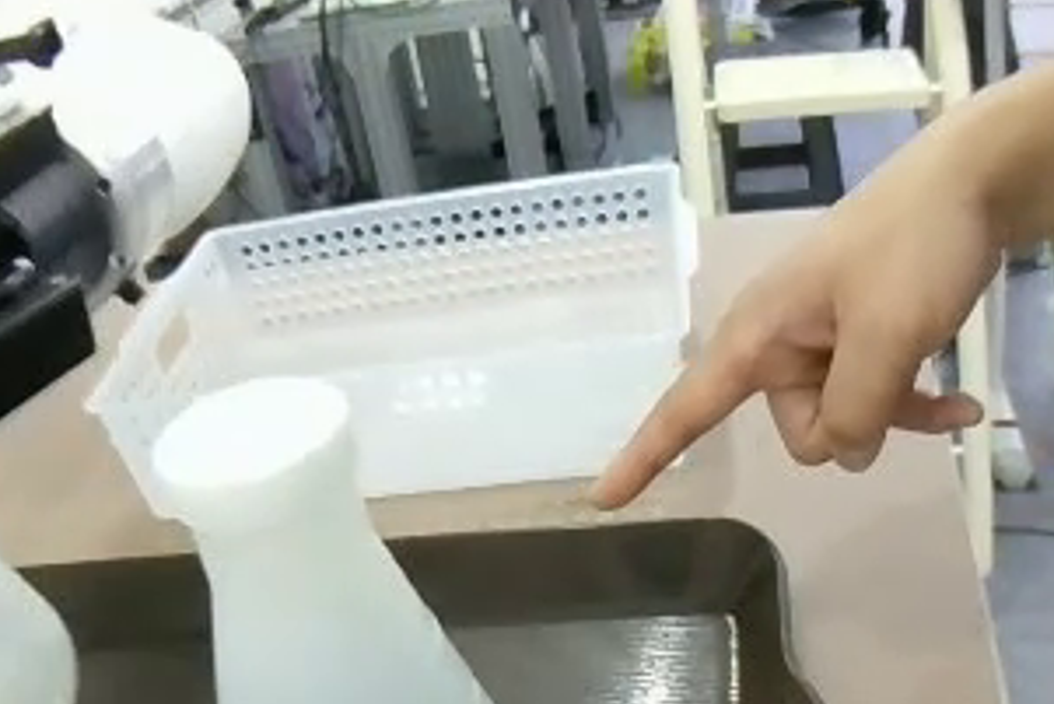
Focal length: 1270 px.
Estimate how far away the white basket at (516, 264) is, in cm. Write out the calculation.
Physical size ≈ 31.7 cm
Opposite edges: (100, 388), (687, 310)
Apparent size = √((687 − 100)² + (388 − 310)²) = 592 px
Distance from the camera = focal length × physical size / apparent size = 1270 × 31.7 / 592 = 68.0 cm
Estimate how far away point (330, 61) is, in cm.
231.1
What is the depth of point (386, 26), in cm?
224.1
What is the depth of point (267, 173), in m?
2.502
